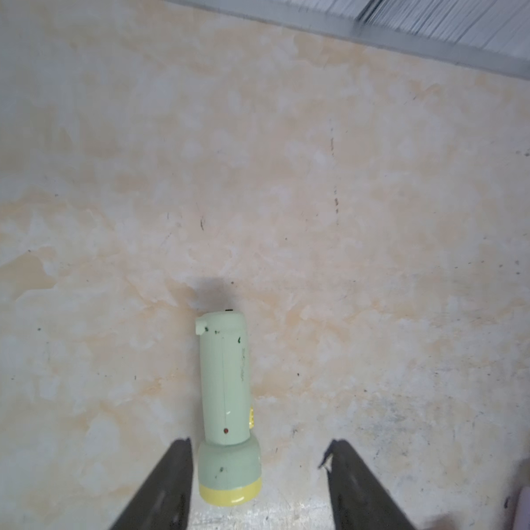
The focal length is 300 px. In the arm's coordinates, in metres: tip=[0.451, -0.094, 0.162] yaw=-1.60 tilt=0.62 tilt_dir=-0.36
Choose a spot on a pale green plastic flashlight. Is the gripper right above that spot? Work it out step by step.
Pale green plastic flashlight: at (229, 453)
Going straight down, the gripper lands at: (215, 378)
Gap right in the image: about 0.009 m
Gap up in the image: about -0.046 m
Image right, in the arm's axes = (cos(yaw), sin(yaw)) = (cos(-1.60), sin(-1.60)) = (-0.029, -1.000)
Image up, in the arm's axes = (-sin(yaw), cos(yaw)) = (1.000, -0.029)
Move = gap right * image right + gap up * image up = 0.009 * (-0.029, -1.000) + (-0.046) * (1.000, -0.029) = (-0.046, -0.008) m
Target = tip + move = (0.451, -0.094) + (-0.046, -0.008) = (0.405, -0.102) m
Length of the move = sqrt((-0.046)^2 + (-0.008)^2) = 0.047 m
Lined up (within 0.02 m)? 0.047 >= 0.02, so no
